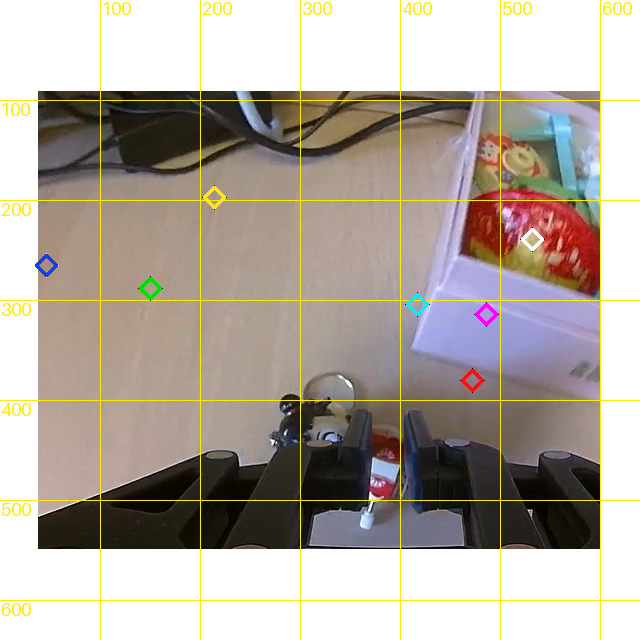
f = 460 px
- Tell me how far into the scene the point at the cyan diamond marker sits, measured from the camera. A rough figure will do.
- About 0.24 metres
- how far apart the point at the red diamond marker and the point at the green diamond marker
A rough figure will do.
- About 0.17 metres
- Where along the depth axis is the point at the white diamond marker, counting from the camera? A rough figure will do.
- About 0.18 metres
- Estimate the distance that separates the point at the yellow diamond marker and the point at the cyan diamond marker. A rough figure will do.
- About 0.14 metres
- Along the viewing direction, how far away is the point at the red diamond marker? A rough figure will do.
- About 0.21 metres
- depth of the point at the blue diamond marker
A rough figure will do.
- About 0.24 metres
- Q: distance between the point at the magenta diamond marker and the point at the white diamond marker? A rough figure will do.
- About 0.04 metres
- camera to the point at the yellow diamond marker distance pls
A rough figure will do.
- About 0.28 metres
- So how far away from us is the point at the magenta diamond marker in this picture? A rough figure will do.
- About 0.18 metres
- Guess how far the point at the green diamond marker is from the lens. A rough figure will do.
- About 0.24 metres
